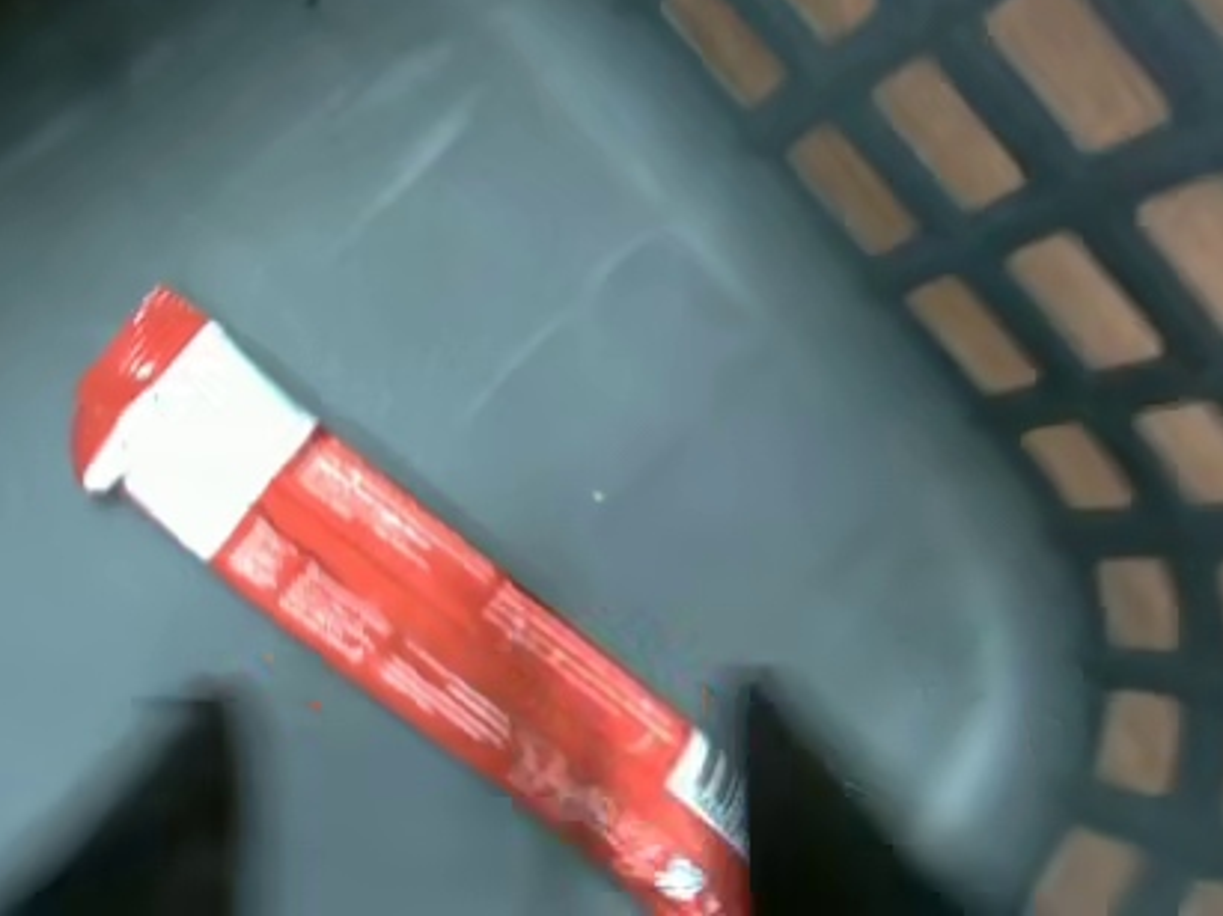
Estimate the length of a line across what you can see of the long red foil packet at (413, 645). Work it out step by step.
Physical size ≈ 2.9 cm
Opposite edges: (373, 694), (487, 557)
Apparent size = √((487 − 373)² + (694 − 557)²) = 178 px
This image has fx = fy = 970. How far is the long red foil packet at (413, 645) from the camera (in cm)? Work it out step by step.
Depth = focal length × physical size ÷ apparent size = 970 × 2.9 ÷ 178 = 15.8 cm
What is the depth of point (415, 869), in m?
0.158
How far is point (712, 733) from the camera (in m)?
0.174
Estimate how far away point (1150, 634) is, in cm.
17.2
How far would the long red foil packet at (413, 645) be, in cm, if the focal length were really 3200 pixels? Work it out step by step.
Depth = focal length × physical size ÷ apparent size = 3200 × 2.9 ÷ 178 = 52.1 cm
